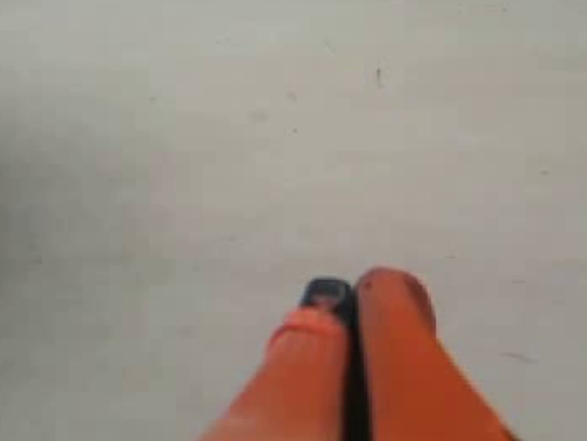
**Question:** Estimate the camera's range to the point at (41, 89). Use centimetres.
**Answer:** 58 cm

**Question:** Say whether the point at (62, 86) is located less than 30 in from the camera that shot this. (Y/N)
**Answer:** Y

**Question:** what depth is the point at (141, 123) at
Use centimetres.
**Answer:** 52 cm

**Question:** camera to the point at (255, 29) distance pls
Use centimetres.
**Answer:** 60 cm

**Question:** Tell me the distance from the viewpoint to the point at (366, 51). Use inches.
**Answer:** 22 in

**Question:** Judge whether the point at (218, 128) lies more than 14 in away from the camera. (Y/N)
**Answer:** Y

